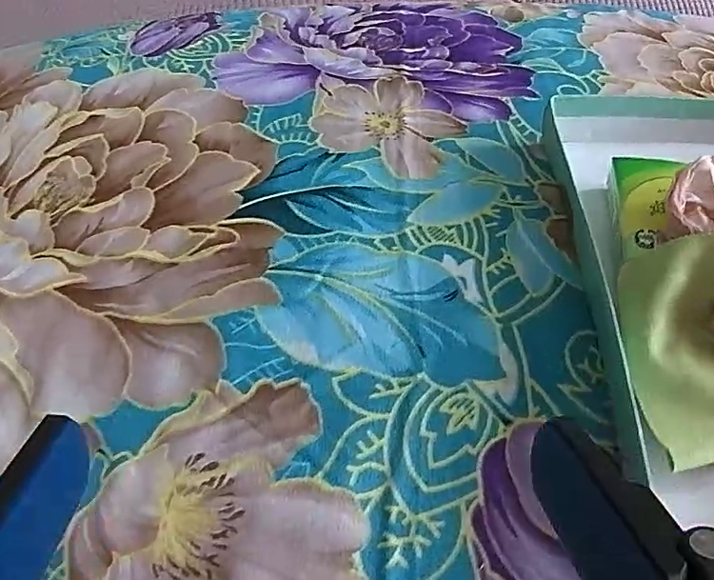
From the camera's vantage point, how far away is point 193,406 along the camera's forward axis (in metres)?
0.219

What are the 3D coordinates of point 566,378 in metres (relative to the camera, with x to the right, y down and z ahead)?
(0.081, 0.034, 0.214)

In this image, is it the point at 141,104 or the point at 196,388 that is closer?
the point at 196,388

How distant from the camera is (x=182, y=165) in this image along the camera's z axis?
30.2 centimetres

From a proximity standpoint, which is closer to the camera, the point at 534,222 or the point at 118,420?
the point at 118,420

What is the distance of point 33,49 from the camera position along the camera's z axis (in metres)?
0.413

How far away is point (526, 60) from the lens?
337 mm

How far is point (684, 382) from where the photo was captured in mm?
184

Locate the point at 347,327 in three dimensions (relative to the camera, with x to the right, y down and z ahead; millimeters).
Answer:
(-4, 15, 233)

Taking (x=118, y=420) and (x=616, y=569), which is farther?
(x=118, y=420)

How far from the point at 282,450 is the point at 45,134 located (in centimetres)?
26.4

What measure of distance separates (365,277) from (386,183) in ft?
0.200

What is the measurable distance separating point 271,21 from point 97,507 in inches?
13.54

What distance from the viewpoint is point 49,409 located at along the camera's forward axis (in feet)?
0.725

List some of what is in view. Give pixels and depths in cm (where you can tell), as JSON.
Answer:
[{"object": "floral blanket", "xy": [117, 227], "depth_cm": 27.5}, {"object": "tray", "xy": [579, 188]}]

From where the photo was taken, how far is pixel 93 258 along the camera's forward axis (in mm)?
265

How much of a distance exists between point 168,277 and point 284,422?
0.091 metres

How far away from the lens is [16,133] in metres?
0.331
